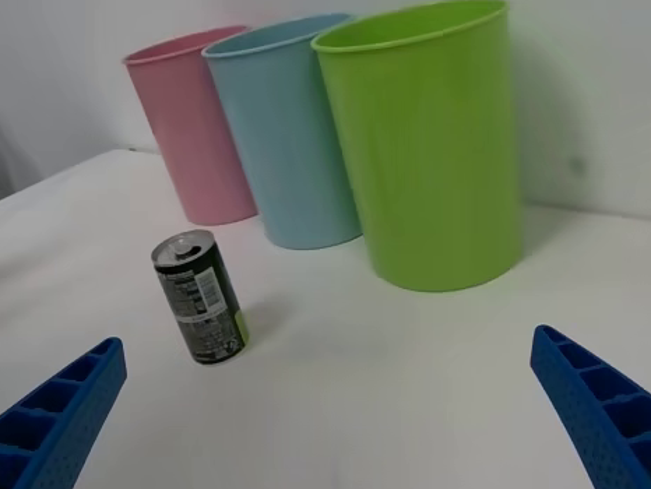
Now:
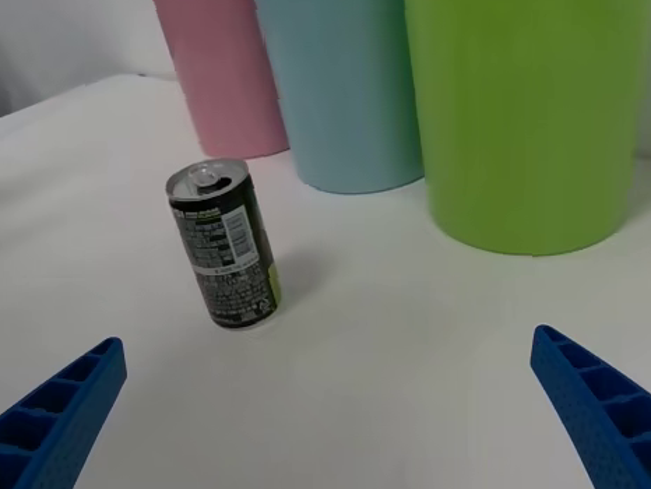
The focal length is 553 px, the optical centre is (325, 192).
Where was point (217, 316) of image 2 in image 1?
[196, 355]
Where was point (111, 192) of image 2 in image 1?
[108, 259]
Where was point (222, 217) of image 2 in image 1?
[195, 277]
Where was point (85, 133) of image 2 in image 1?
[84, 207]
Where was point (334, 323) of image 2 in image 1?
[289, 355]
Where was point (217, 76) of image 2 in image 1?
[194, 157]
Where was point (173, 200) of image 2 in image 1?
[157, 266]
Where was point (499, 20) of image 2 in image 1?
[392, 118]
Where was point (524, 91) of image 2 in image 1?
[418, 167]
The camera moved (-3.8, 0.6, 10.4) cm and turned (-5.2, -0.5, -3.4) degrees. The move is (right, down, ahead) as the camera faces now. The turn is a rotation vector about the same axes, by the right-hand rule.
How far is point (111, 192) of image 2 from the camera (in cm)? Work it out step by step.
Same point in image 1: (108, 259)
Lens distortion: small
Corrected for the turn = (108, 259) rotated by (5.2, 0.5, 3.4) degrees = (113, 196)
Parallax in y = 196 - 192 = 4 px, too small to triangulate
Estimated depth: about 59.0 cm
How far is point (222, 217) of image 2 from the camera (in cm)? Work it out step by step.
Same point in image 1: (195, 277)
Lens distortion: small
Corrected for the turn = (195, 277) rotated by (5.2, 0.5, 3.4) degrees = (198, 219)
Parallax in x = 198 - 222 = -24 px
Pixels from centre = 198 - 325 = -127 px
Depth = (focal length * move right - pixels from centre * move ahead) / parallax = (553 * (-3.8) - (-127) * 10.4) / (-24) = (-2101.4 - (-1320.8)) / (-24) = -780.6 / (-24) = 32.5 cm
